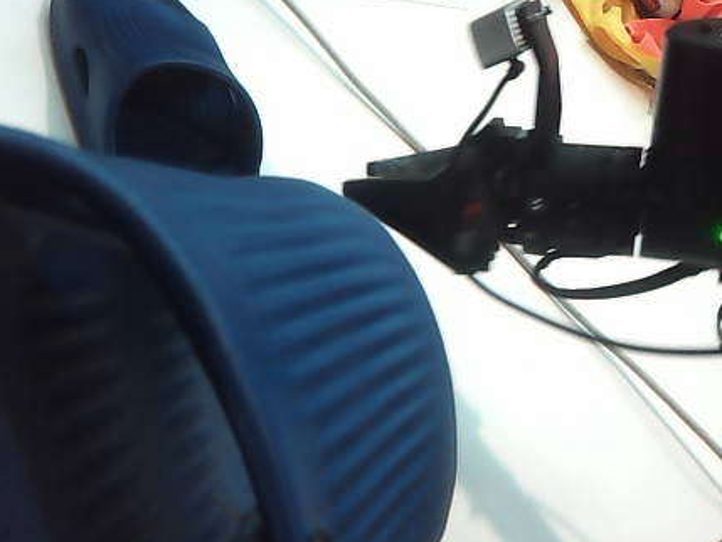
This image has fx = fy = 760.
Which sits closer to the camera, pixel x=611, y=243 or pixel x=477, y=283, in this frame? Pixel x=611, y=243.
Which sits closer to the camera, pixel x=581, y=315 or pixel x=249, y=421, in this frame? Pixel x=249, y=421.
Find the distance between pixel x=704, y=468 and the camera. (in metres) 0.640 m.
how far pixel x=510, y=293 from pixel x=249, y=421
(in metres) 0.559 m.
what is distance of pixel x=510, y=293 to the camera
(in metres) 0.625 m.
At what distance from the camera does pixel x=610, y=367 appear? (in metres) 0.642 m.
